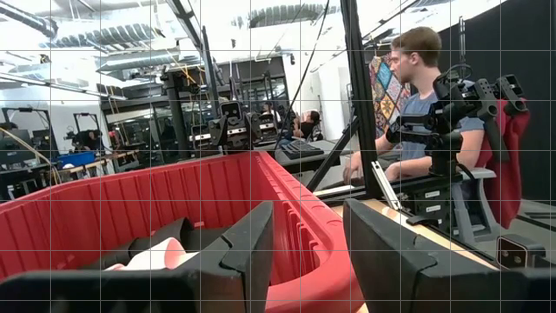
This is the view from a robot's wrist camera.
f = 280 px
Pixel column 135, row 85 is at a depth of 5.93 meters.
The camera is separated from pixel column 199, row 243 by 0.55 meters.
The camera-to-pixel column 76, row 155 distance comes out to 4.42 meters.
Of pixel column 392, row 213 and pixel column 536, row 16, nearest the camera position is pixel column 392, row 213.
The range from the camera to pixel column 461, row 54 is 2.85 meters.
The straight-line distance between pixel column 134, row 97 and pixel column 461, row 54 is 5.90 meters.
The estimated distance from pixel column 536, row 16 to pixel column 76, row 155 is 5.82 meters.
